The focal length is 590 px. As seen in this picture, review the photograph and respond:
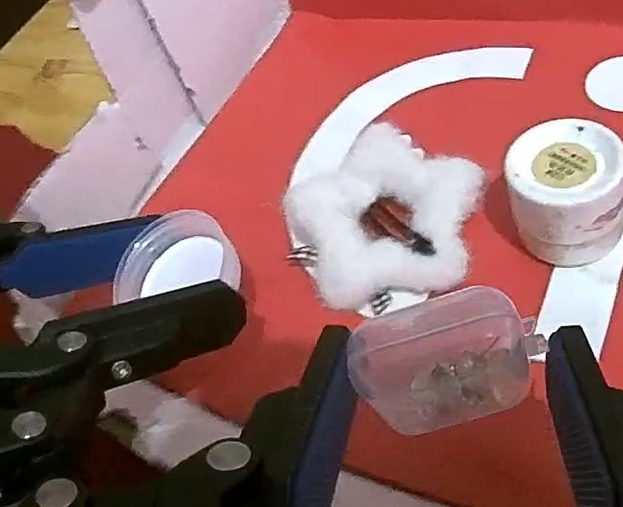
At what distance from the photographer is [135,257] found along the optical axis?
6.94 inches

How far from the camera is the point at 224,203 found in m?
0.236

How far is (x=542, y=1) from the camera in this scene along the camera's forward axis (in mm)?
221

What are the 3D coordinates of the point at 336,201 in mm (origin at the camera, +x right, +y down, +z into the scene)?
(8, -17, 193)

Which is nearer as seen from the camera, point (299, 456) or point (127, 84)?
point (299, 456)

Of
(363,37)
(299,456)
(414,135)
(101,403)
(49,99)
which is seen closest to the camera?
(299,456)

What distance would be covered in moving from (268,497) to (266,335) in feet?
0.374

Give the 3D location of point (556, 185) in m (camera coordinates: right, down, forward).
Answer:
(0.067, -0.018, 0.151)

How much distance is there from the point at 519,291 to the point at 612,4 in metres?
0.135

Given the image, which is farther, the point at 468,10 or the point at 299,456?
the point at 468,10

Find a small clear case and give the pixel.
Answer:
(440,370)

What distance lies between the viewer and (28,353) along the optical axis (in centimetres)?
11.6

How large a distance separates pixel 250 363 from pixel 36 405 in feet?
0.280

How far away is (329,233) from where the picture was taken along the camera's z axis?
0.614 ft

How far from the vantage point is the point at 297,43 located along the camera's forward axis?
286 mm

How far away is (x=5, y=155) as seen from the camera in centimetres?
34.6

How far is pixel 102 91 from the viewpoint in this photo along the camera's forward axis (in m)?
0.352

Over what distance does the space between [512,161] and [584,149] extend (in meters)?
0.022
